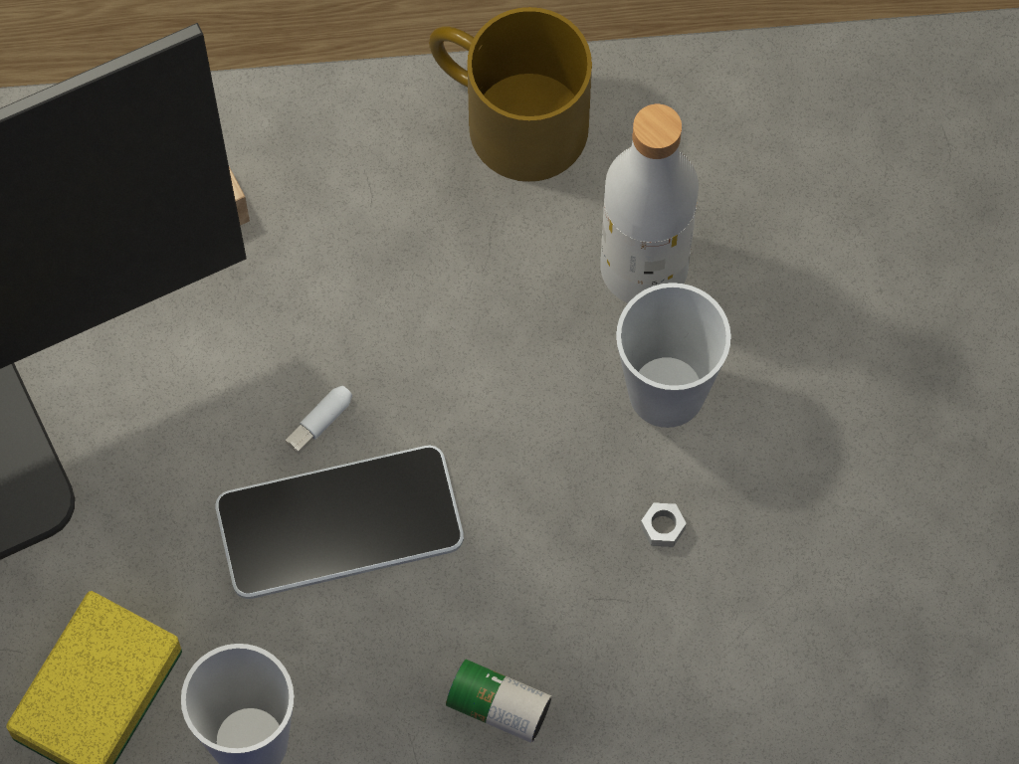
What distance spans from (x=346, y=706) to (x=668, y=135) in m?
0.432

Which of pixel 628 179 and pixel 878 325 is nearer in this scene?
pixel 628 179

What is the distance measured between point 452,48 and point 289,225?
1.102 m

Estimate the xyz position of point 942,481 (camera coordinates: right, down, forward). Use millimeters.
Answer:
(288, 67, 2317)

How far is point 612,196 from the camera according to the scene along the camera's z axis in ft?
7.322

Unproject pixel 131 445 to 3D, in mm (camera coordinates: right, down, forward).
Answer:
(-252, 42, 2327)

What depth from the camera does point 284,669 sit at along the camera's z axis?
2.159 metres

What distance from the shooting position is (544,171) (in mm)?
2379

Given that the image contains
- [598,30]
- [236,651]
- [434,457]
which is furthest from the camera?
[598,30]

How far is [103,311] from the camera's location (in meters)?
2.225

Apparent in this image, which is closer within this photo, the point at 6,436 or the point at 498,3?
the point at 6,436

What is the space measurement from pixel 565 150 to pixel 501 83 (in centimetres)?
8.3

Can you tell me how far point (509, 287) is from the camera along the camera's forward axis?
236.5 centimetres

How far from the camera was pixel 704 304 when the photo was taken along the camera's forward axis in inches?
88.94

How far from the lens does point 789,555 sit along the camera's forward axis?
230.0cm

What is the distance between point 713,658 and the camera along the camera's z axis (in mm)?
2276

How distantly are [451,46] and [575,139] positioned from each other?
3.655 feet
